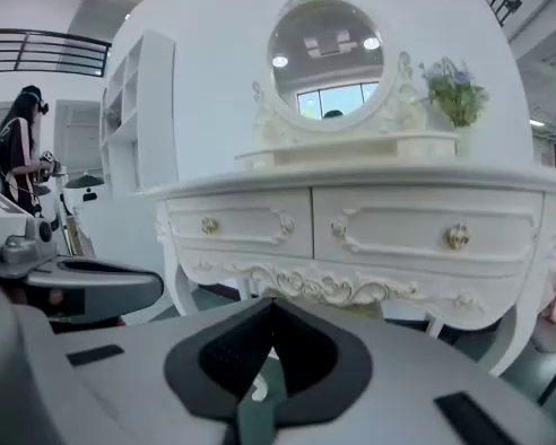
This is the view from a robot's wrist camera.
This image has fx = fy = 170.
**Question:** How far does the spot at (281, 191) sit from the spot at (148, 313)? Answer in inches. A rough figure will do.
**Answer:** They're about 45in apart.

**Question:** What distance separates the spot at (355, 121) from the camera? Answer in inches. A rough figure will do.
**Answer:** Roughly 19in from the viewpoint.

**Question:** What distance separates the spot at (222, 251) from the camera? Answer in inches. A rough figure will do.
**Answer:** Maybe 14in.

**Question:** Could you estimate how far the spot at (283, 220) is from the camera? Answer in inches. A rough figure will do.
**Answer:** Roughly 11in from the viewpoint.

